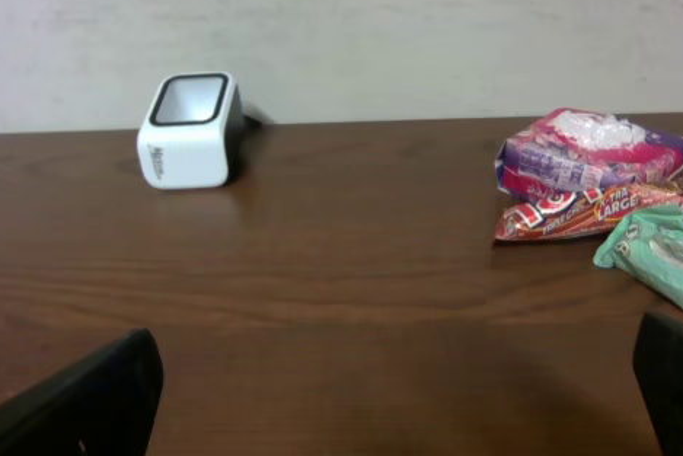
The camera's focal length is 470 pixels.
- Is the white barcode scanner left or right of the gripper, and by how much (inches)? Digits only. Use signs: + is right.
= -7.6
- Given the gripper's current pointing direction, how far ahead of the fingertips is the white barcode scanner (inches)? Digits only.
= 14.5
